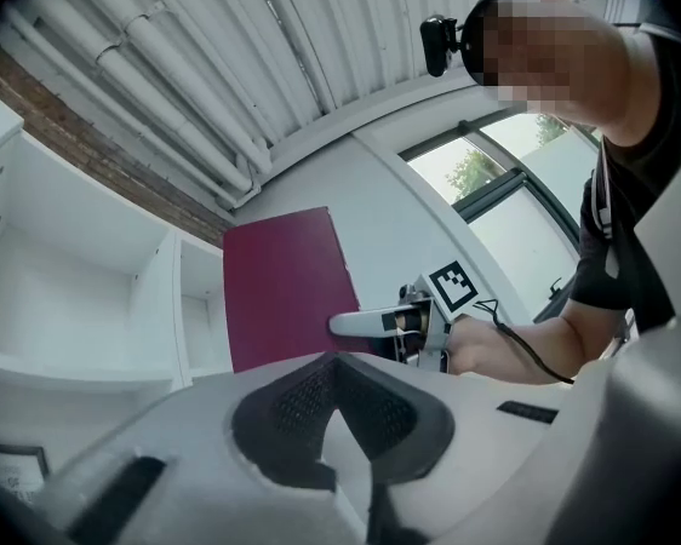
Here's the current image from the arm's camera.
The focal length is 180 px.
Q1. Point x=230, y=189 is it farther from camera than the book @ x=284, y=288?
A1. yep

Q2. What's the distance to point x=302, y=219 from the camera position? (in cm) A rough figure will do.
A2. 27cm

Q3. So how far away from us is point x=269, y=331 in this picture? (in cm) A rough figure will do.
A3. 20cm

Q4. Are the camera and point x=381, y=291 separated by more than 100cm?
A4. nope

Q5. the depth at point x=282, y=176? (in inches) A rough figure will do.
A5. 47in

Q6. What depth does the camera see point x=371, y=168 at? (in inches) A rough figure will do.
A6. 38in

